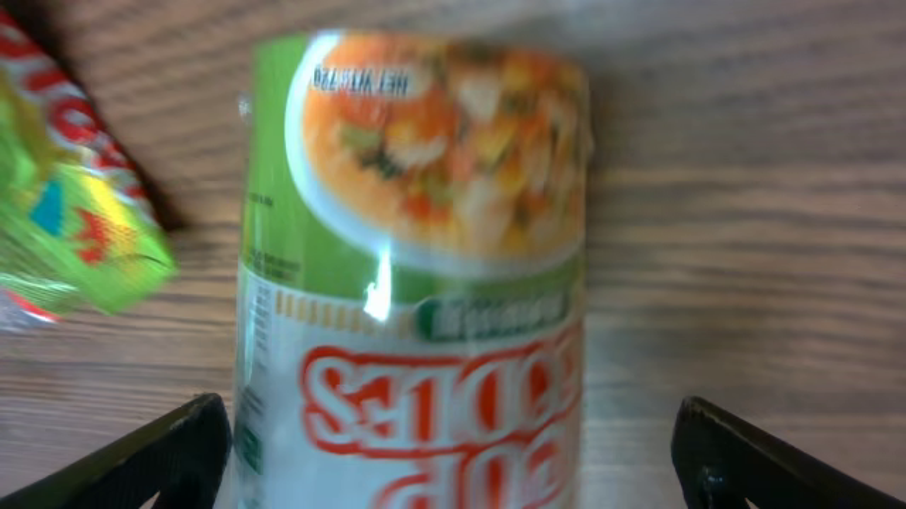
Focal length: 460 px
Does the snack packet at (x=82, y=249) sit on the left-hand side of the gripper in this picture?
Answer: Yes
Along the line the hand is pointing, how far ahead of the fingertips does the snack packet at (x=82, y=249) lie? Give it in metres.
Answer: 0.062m
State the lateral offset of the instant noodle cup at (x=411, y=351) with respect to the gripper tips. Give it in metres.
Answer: Left: 0.006m
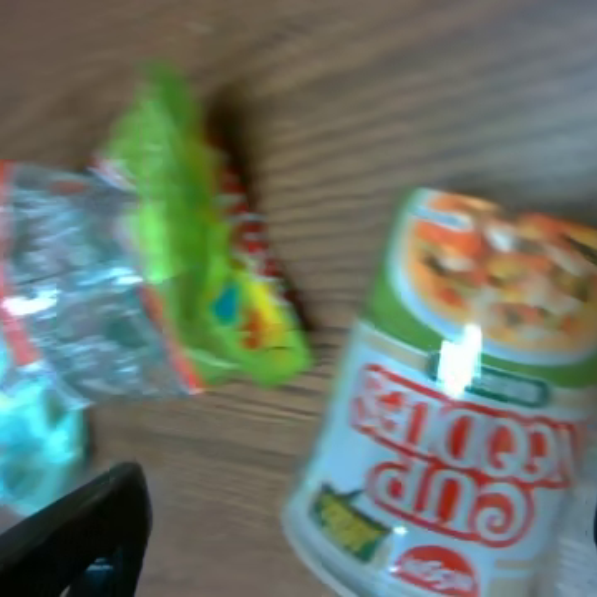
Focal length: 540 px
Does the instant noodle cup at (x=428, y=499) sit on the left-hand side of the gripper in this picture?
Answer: No
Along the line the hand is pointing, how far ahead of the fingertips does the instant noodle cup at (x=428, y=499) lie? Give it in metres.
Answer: 0.030m
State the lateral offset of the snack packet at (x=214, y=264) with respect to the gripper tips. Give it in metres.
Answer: Left: 0.065m
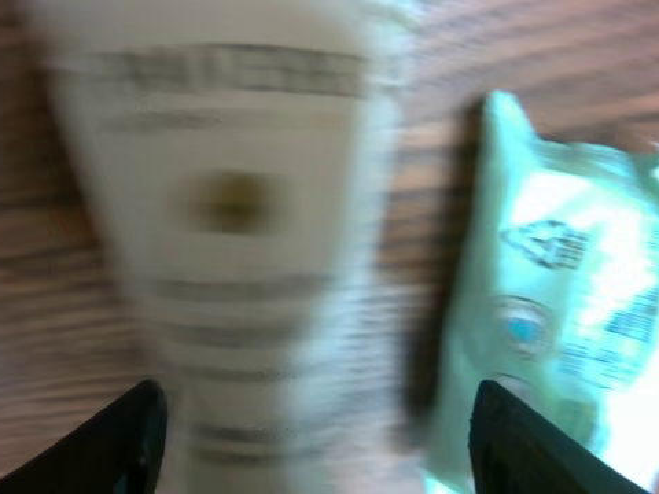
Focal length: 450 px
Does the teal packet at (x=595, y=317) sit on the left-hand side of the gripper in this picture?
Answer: No
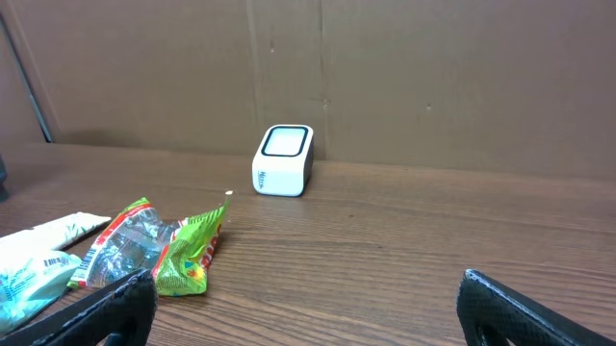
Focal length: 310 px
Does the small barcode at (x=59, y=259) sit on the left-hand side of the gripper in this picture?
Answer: Yes
